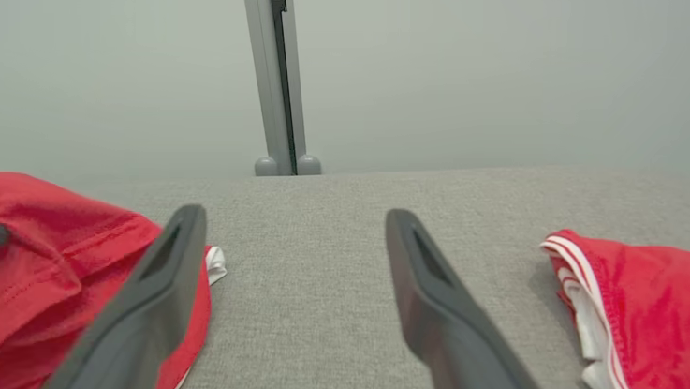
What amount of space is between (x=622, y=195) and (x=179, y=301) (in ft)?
1.363

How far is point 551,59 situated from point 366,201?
415 mm

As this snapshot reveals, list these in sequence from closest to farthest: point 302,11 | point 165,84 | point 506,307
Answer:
point 506,307
point 302,11
point 165,84

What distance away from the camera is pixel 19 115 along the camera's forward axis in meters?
0.715

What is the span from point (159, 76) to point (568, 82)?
59.4cm

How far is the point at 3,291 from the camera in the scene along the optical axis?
0.609 ft

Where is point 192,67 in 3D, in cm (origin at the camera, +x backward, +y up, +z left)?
(-67.1, 19.2, 22.9)

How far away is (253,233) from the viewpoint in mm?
358

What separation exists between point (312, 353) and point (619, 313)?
163 millimetres

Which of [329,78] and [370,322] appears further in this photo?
[329,78]

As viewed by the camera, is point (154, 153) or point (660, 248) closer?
point (660, 248)

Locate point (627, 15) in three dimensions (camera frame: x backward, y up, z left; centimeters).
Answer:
(-62.7, 23.3, -36.7)

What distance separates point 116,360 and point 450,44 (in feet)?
2.146

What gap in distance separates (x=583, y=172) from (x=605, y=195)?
1.91 inches

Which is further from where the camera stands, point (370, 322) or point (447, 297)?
point (370, 322)

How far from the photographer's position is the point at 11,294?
0.610 feet

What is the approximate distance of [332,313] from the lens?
0.281 m

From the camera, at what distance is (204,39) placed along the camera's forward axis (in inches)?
25.57

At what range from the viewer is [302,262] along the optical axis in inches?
12.73

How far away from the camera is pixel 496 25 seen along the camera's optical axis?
636 millimetres

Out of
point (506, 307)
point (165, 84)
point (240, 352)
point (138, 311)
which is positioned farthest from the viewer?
point (165, 84)

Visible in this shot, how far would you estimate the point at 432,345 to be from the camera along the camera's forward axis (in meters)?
0.080

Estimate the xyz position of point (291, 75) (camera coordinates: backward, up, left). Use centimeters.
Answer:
(-68.0, 17.8, 8.0)
